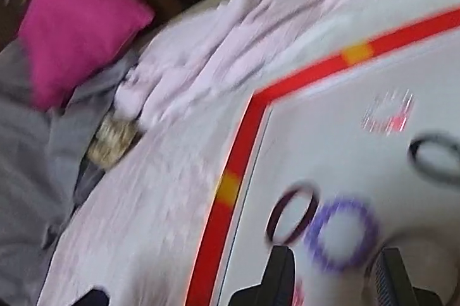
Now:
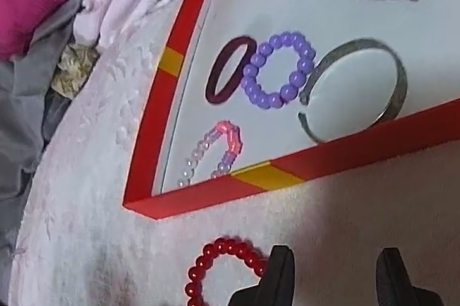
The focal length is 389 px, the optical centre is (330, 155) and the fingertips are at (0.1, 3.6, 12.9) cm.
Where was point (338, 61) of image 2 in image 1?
[401, 244]
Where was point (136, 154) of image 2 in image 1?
[193, 283]
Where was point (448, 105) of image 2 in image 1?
out of view
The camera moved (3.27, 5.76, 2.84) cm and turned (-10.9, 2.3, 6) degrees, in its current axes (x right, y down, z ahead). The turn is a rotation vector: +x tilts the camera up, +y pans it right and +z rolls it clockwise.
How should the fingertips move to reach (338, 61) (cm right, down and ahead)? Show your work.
Same point in image 1: (401, 244)
Lens distortion: small
With the camera's turn undone = (401, 244) rotated by (10.9, -2.3, -6) degrees = (388, 161)
Shift in y = 161 - 61 = 100 px
Pixels from centre = 161 - 155 = 6 px
Depth = (focal length * move down - pixels from centre * move ahead) / shift = (389 * 5.76 - 6 * 2.84) / 100 = (2240.64 - 17.04) / 100 = 2223.6 / 100 = 22.2 cm
Right of the camera = (x - centre x) * depth / focal length = (338 - 330) * 22.2 / 389 = 0.5 cm
Down from the camera = (y - centre y) * depth / focal length = (61 - 155) * 22.2 / 389 = -5.4 cm
From the fingertips = (right, down, depth) - fingertips = (0.5, -5.4, 22.2) - (0.1, 3.6, 12.9) = (0.4, -9.0, 9.3) cm
Between the fingers? no
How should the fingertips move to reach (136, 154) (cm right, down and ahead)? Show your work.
Same point in image 1: (193, 283)
Lens distortion: too large to triangulate
Depth ~ 26.2 cm
Right of the camera ~ -14.3 cm
Down from the camera ~ -0.1 cm
From the fingertips = (right, down, depth) - fingertips = (-14.3, -0.1, 26.2) - (0.1, 3.6, 12.9) = (-14.4, -3.7, 13.3) cm
Between the fingers? no
